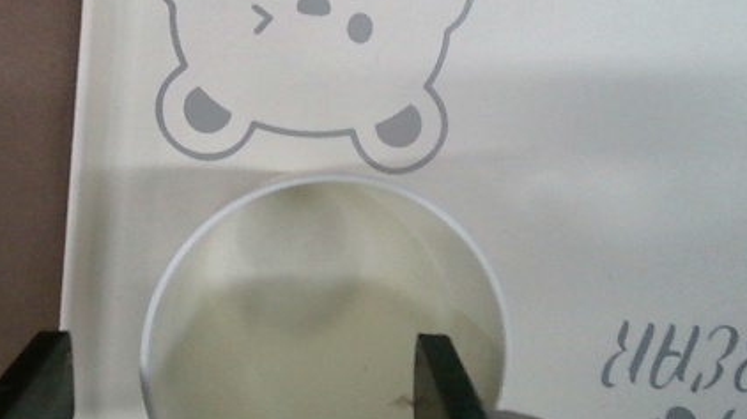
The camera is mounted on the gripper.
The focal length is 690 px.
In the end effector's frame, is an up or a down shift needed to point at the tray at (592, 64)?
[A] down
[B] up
[B]
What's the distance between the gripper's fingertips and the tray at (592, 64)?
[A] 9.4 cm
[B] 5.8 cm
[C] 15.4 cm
[C]
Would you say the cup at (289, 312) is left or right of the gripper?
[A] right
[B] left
[A]
